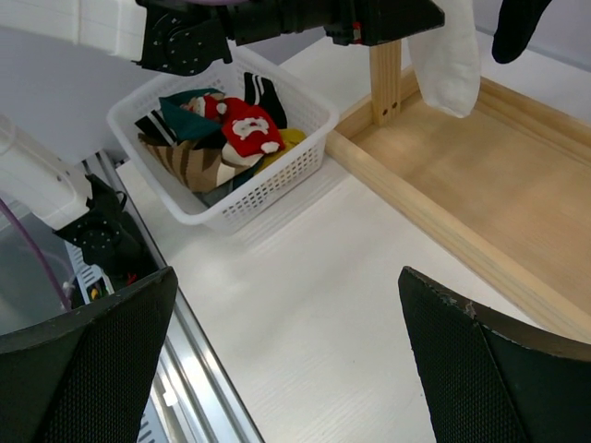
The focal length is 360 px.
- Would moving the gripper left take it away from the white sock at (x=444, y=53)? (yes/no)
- Yes
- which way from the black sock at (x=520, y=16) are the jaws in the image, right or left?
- Left
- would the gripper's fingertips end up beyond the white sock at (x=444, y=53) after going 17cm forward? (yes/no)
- No
